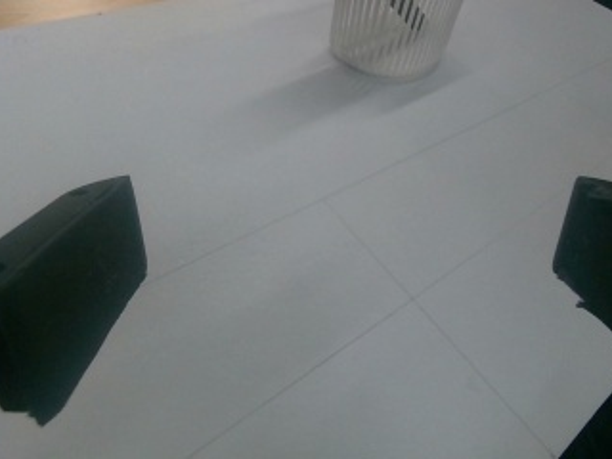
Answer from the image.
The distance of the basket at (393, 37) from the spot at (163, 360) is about 306 mm.
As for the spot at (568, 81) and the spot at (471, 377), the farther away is the spot at (568, 81).
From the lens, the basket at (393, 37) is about 351 mm away.
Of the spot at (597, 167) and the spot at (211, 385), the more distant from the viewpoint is the spot at (597, 167).
